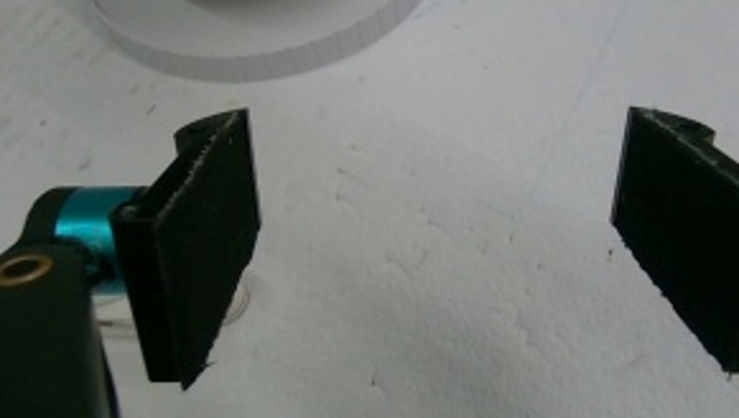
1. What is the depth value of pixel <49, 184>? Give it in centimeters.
Roughly 21.1 cm from the viewpoint.
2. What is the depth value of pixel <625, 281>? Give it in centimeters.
Roughly 17.1 cm from the viewpoint.
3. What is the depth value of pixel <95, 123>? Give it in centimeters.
Roughly 22.2 cm from the viewpoint.
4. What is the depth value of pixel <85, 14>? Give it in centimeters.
Roughly 25.3 cm from the viewpoint.
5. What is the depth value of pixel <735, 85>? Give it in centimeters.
Roughly 20.0 cm from the viewpoint.
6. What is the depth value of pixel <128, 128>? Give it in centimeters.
Roughly 21.9 cm from the viewpoint.
